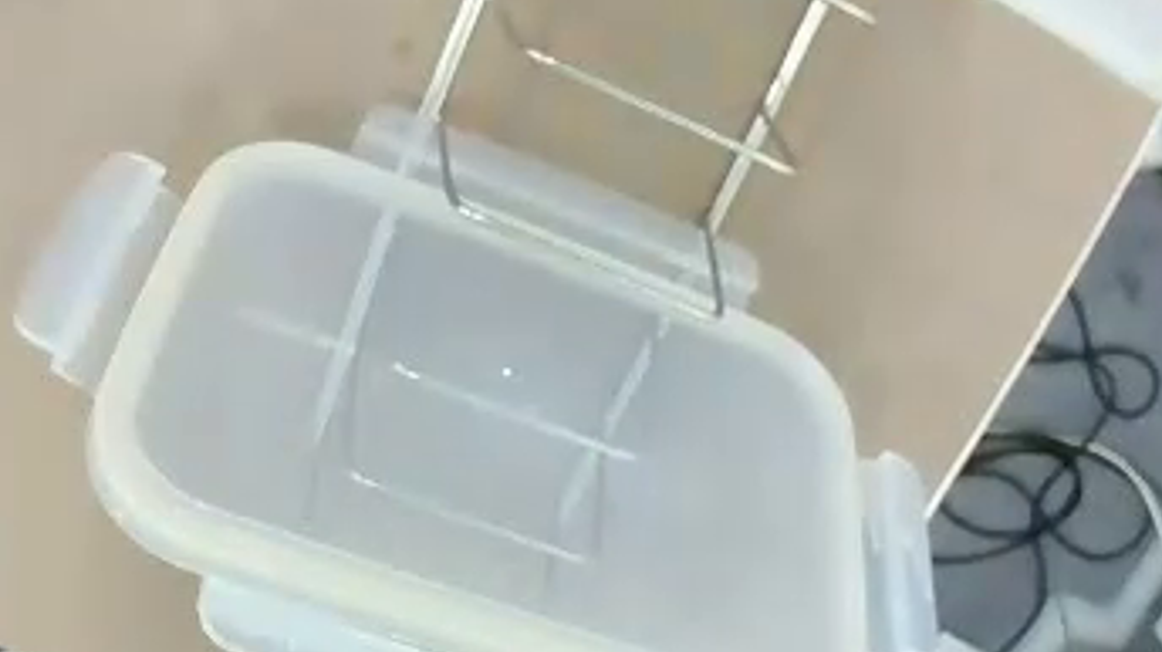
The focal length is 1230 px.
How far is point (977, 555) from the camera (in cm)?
154.2
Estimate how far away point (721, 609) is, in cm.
27.5
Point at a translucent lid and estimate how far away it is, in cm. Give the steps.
Position in the image: (393, 413)
Edges: (131, 314), (862, 569)
Apparent span = sqrt((862 - 131)^2 + (569 - 314)^2) = 774 px
Real span ≈ 18.3 cm
Depth = focal length * real span / apparent span = 1230 * 18.3 / 774 = 29.1 cm
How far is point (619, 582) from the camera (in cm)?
26.7
